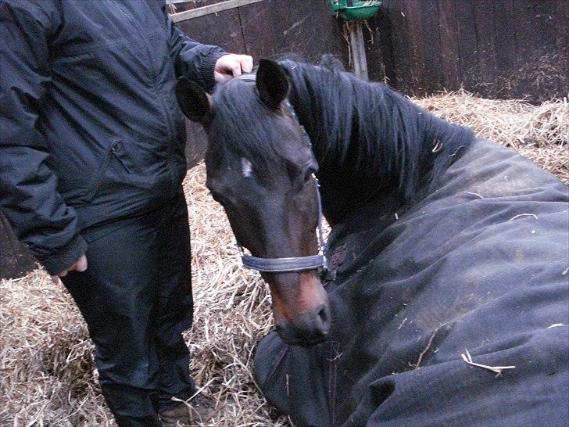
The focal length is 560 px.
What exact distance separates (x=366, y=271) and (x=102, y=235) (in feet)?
2.70

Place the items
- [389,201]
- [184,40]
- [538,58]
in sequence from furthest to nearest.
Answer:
[538,58] → [184,40] → [389,201]

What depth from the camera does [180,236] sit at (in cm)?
209

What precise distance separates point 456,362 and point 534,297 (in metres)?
0.22

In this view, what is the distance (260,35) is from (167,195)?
3.05 m

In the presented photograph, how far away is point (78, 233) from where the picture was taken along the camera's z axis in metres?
1.63

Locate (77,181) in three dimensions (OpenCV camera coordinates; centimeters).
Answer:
(-63, -10, 171)

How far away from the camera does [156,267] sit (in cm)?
193

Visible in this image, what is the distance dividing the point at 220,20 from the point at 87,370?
9.40 feet

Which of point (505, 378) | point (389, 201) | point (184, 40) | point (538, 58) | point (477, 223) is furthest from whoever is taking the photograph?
point (538, 58)

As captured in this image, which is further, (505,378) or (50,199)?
(50,199)

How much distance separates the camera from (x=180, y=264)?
212 cm

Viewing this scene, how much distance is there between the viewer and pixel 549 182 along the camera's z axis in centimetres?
162

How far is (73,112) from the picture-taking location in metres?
1.70

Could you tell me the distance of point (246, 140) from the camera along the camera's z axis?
4.54ft

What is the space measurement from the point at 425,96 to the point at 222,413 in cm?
362

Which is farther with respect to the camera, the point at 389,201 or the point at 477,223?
the point at 389,201

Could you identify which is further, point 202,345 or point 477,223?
point 202,345

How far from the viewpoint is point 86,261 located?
1.68 meters

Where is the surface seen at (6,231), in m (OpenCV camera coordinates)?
(-1.64, 0.11, 3.34)

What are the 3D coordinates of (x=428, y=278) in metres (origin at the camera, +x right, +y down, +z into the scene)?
(0.35, 0.16, 1.38)

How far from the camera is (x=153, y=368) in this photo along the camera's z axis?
6.47 ft

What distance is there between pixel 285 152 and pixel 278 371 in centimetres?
85
